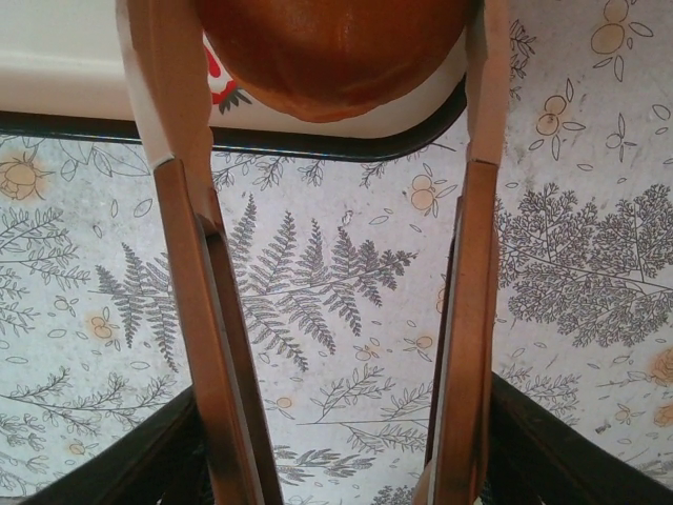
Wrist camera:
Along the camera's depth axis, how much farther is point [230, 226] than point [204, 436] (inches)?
4.6

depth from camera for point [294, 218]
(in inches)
7.5

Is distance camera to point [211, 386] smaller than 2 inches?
no

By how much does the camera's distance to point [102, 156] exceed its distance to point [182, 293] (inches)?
3.8

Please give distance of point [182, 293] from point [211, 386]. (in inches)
0.7

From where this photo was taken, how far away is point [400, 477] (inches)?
10.4

